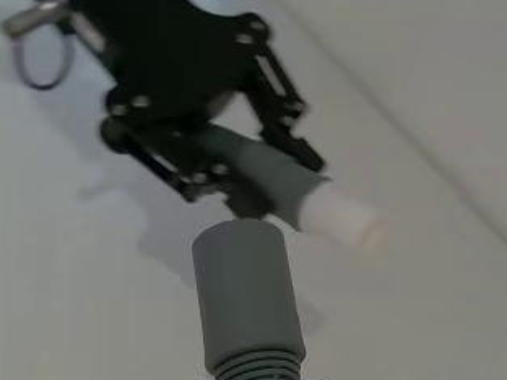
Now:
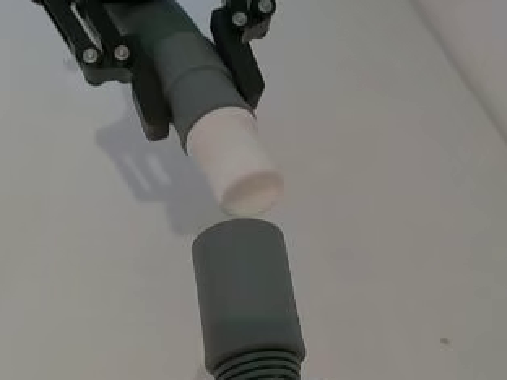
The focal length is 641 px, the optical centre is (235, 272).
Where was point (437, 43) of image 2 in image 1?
[386, 119]
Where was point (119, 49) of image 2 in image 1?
moved
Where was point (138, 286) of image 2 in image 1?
out of view
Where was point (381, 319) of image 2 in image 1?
out of view
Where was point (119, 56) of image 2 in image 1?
moved
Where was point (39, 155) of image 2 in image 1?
[35, 274]
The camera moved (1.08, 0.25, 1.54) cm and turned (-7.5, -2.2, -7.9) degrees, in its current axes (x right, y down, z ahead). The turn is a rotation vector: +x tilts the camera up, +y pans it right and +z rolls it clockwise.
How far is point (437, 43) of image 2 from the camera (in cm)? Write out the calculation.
Same point in image 1: (386, 119)
Lens distortion: small
Corrected for the turn = (386, 119) rotated by (7.5, 2.2, 7.9) degrees = (445, 51)
Shift in x = 445 - 437 = 8 px, too small to triangulate
Depth: about 54.4 cm
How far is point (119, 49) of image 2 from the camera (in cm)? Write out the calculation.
Same point in image 1: it moved, so can't triangulate
Depth: about 20.8 cm
